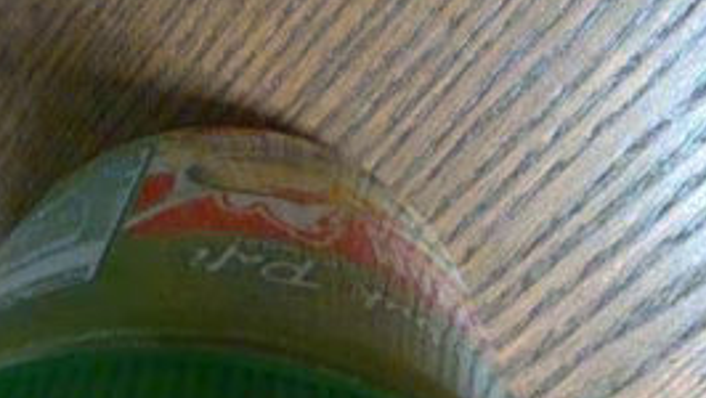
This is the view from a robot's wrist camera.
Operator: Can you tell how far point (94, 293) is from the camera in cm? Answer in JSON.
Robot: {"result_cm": 6.4}
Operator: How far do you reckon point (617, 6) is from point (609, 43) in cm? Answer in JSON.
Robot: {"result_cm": 0.5}
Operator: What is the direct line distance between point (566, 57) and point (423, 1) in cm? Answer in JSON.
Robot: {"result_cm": 2.0}
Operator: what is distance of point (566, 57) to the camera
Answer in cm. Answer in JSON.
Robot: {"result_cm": 11.5}
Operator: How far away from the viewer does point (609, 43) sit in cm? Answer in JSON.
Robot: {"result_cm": 11.5}
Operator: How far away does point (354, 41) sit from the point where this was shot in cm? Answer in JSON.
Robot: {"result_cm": 11.2}
